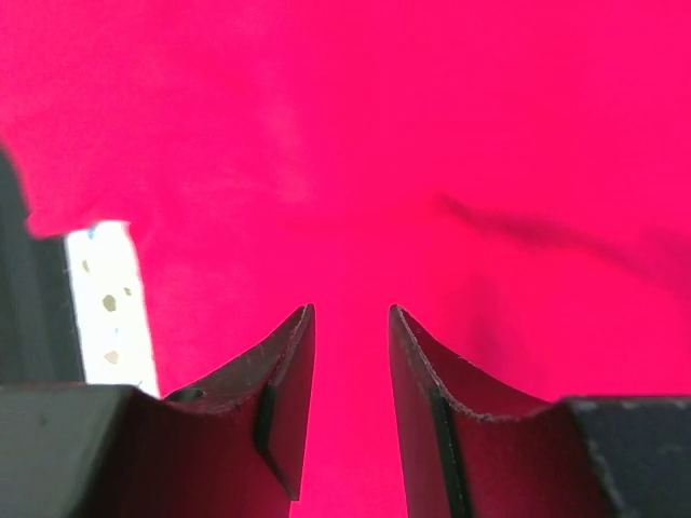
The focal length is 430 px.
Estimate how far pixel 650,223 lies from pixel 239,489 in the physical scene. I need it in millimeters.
176 mm
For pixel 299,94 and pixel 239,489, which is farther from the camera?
Pixel 299,94
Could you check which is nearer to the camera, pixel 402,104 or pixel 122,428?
Pixel 122,428
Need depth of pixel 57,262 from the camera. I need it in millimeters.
308 mm
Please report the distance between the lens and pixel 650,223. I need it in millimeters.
165 mm
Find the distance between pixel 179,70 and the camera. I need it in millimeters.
238 mm
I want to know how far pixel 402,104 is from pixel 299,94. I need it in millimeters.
54 mm
